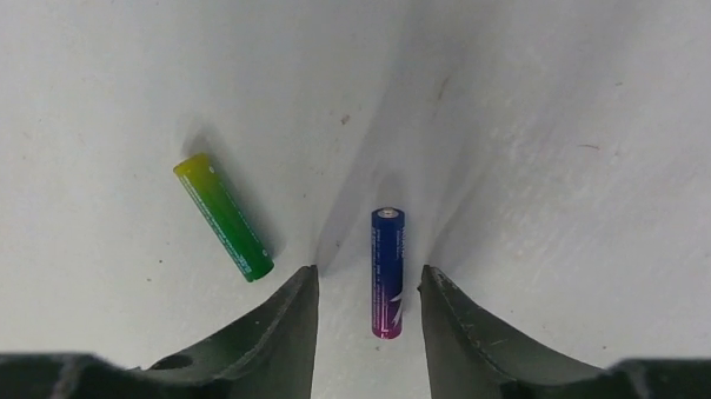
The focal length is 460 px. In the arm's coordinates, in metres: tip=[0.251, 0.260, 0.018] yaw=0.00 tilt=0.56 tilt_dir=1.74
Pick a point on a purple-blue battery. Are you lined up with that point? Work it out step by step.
Purple-blue battery: pixel (387, 220)
Where the gripper would land: (370, 276)
Gap right in the image ≈ 0.006 m
Gap up in the image ≈ 0.020 m
Image right, in the arm's axes = (cos(yaw), sin(yaw)) = (cos(0.00), sin(0.00)) = (1.000, 0.000)
Image up, in the arm's axes = (-sin(yaw), cos(yaw)) = (0.000, 1.000)
Move = gap right · image right + gap up · image up = 0.006 · (1.000, 0.000) + 0.020 · (0.000, 1.000) = (0.006, 0.020) m
New position = tip + move = (0.251, 0.260) + (0.006, 0.020) = (0.257, 0.280) m
Distance to move = √(0.006² + 0.020²) = 0.021 m
Lined up (within 0.02 m)? 0.021 ≥ 0.02, so no
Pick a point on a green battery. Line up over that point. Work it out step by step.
Green battery: pixel (197, 173)
Where the gripper would land: (370, 276)
Gap right in the image ≈ -0.052 m
Gap up in the image ≈ 0.034 m
Image right, in the arm's axes = (cos(yaw), sin(yaw)) = (cos(0.00), sin(0.00)) = (1.000, 0.000)
Image up, in the arm's axes = (-sin(yaw), cos(yaw)) = (0.000, 1.000)
Move = gap right · image right + gap up · image up = -0.052 · (1.000, 0.000) + 0.034 · (0.000, 1.000) = (-0.052, 0.034) m
New position = tip + move = (0.251, 0.260) + (-0.052, 0.034) = (0.199, 0.294) m
Distance to move = √((-0.052)² + 0.034²) = 0.062 m
Lined up before the move (within 0.02 m)? 0.062 ≥ 0.02, so no
